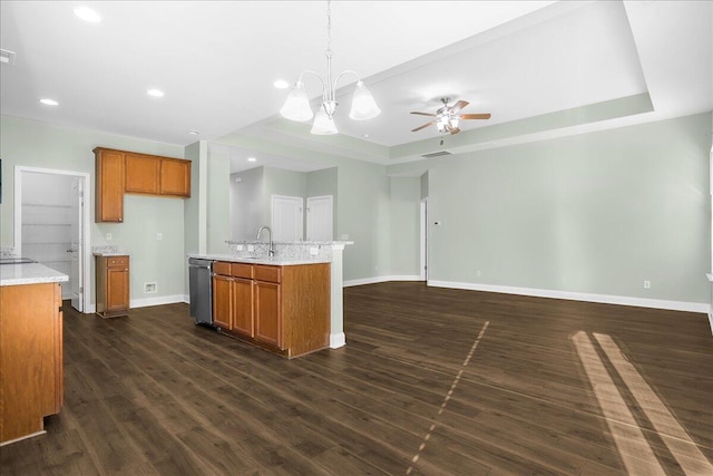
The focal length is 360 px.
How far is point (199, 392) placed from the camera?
2.57m

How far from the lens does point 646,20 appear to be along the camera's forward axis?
112 inches

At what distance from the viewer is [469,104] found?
5.47 meters

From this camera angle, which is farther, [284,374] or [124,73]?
[124,73]

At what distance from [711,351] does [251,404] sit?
13.9ft

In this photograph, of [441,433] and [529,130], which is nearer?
[441,433]

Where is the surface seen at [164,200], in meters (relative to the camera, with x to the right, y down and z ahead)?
(-3.24, -0.64, 6.02)

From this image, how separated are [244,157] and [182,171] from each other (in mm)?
1502

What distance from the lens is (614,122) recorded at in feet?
18.0

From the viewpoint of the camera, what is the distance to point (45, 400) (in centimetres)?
208

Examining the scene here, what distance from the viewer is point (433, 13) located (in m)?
2.54

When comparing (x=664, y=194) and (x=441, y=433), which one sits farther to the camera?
(x=664, y=194)

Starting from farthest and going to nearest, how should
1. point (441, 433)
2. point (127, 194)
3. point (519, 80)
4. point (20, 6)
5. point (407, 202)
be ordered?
1. point (407, 202)
2. point (127, 194)
3. point (519, 80)
4. point (20, 6)
5. point (441, 433)

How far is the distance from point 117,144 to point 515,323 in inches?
250

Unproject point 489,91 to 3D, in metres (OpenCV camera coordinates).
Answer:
(1.86, -2.04, 4.98)

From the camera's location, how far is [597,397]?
2.48m

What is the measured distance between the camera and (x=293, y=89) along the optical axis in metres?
2.22

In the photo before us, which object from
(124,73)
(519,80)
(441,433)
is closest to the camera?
(441,433)

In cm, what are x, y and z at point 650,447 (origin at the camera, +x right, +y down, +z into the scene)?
(155, 111, 189)

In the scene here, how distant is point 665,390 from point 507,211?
4781 millimetres

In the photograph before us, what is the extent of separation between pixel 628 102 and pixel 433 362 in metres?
4.89

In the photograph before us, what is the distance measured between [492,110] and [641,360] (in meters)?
4.07

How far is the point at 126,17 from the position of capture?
2.60 meters
